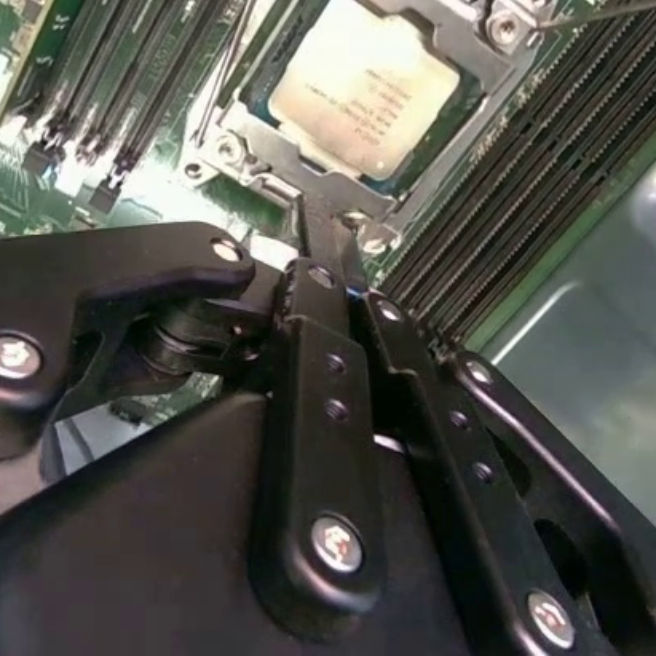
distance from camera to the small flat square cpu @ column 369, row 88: 17.7 centimeters
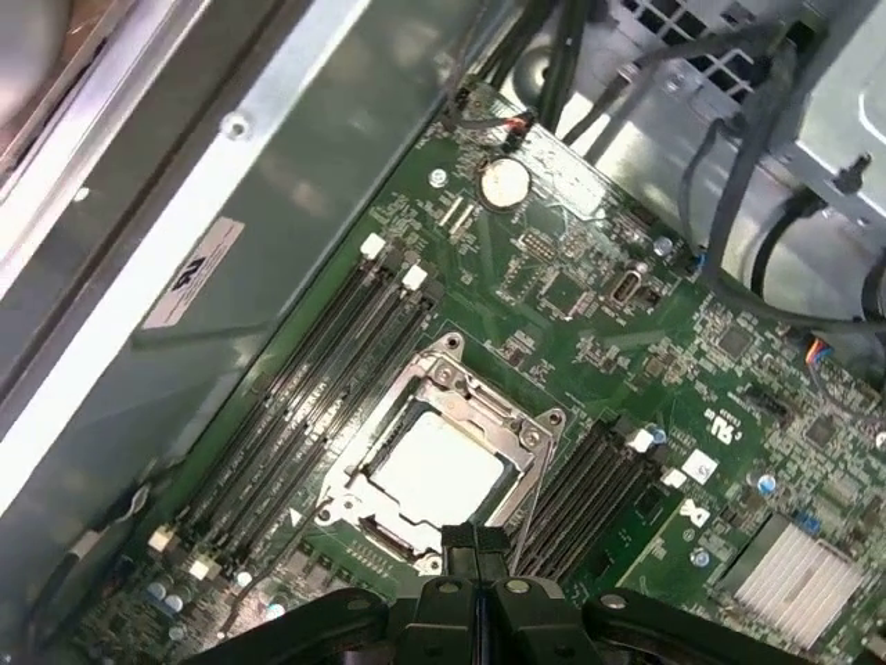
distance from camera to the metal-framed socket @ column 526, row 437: 23.6 centimeters
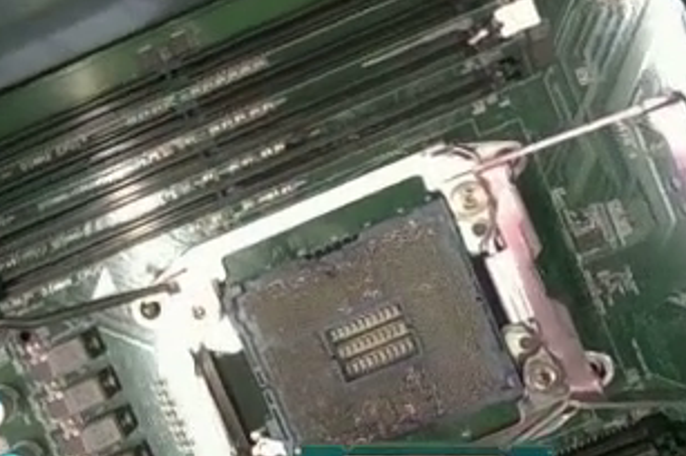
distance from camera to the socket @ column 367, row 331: 21.6 centimeters
